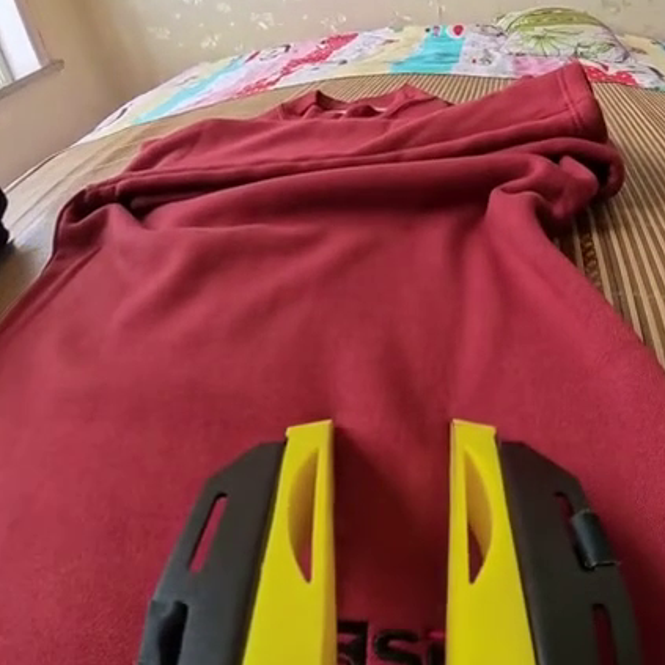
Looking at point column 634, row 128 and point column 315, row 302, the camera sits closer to point column 315, row 302.
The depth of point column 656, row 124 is 17.1 in.
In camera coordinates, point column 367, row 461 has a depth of 6.5 in.
